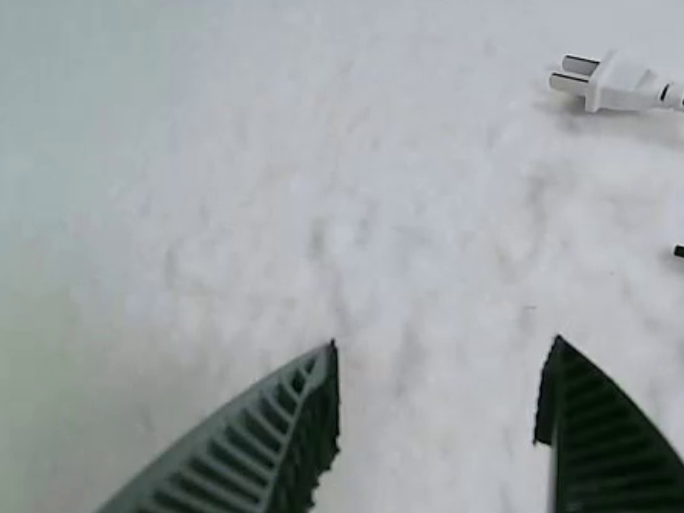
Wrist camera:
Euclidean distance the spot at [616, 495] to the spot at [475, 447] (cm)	10.8
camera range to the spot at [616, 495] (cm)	8.9
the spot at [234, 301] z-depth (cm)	23.2
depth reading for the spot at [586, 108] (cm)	23.9
